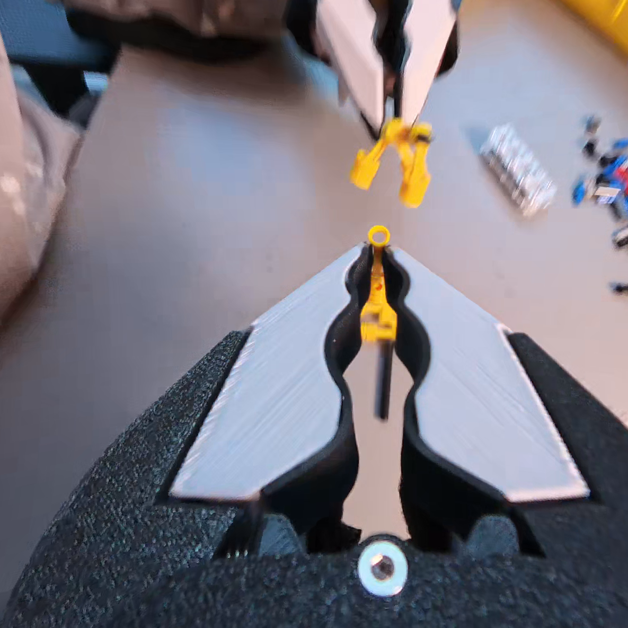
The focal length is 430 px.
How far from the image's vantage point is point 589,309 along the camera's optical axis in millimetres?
255

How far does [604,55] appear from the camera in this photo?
1.101 feet

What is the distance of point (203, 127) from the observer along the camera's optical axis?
337 mm

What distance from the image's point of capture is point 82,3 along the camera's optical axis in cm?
35.8

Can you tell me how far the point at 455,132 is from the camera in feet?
1.040

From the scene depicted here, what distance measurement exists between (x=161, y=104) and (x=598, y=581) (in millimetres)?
388

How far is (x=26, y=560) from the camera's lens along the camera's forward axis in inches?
9.46

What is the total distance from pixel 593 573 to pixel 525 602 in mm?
12

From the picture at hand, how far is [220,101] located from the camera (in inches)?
13.59

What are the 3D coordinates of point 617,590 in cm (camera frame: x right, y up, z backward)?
(3.8, -3.4, -4.9)

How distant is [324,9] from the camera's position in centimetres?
18.2

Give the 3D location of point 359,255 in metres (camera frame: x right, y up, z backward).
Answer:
(0.015, 0.018, -0.125)

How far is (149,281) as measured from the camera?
0.292 metres

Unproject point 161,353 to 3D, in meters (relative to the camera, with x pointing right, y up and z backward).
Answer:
(-0.086, -0.021, -0.274)
